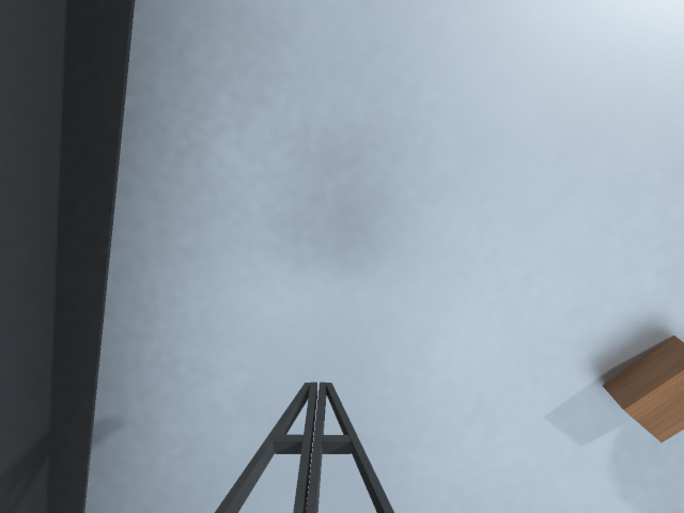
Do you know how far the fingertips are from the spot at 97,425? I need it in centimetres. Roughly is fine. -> approximately 14 centimetres
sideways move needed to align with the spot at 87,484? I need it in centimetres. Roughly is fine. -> 13 centimetres left
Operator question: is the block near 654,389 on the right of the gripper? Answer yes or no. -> yes
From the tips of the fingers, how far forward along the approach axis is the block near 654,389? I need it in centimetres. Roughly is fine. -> approximately 4 centimetres
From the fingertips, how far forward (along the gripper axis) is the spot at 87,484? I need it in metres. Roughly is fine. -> approximately 0.05 metres
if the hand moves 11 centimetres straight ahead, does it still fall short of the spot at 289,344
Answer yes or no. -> no
